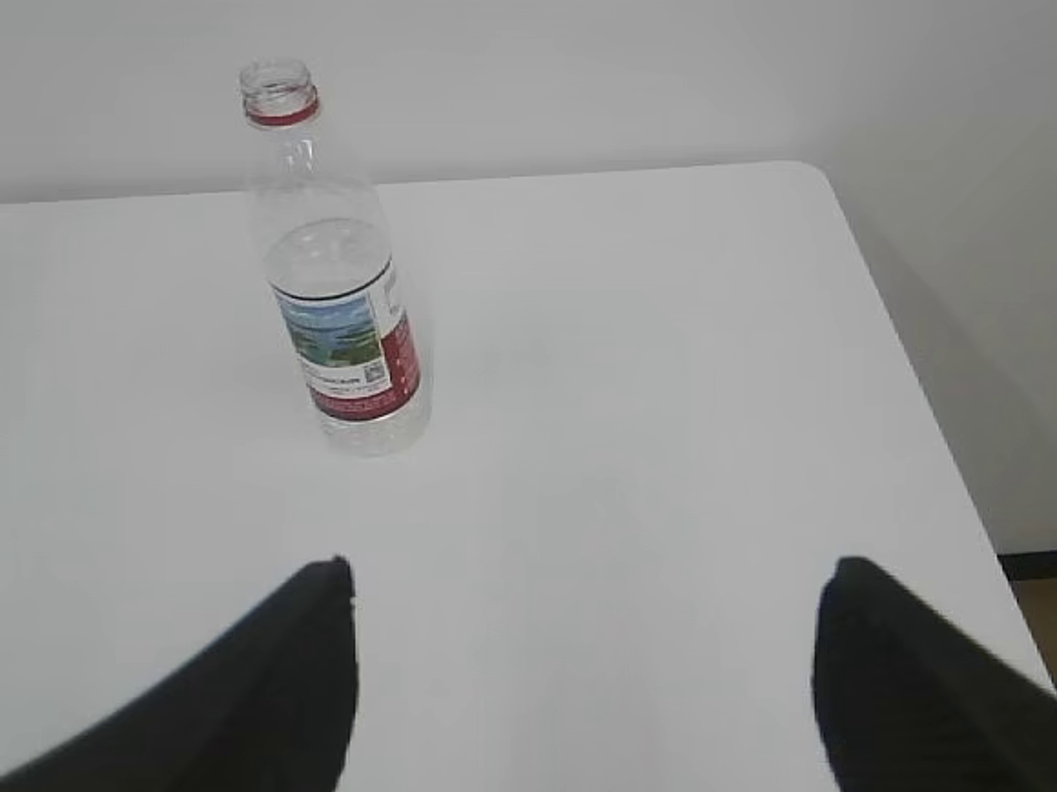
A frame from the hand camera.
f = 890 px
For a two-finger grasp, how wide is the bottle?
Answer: 2.3 inches
